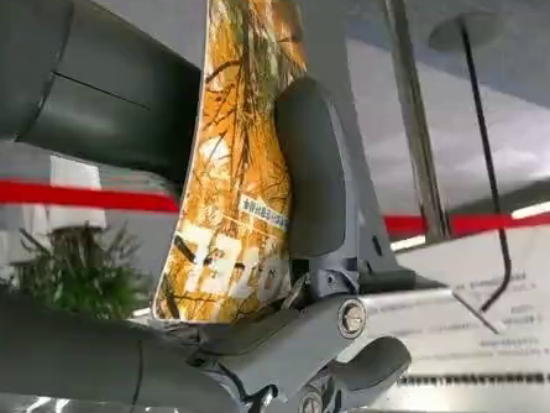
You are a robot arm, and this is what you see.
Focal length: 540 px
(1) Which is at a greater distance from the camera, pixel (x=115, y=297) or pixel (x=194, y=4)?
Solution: Pixel (x=115, y=297)
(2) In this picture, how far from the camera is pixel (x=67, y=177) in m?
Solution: ~2.72 metres
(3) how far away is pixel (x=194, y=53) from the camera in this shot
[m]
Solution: ~2.08 metres
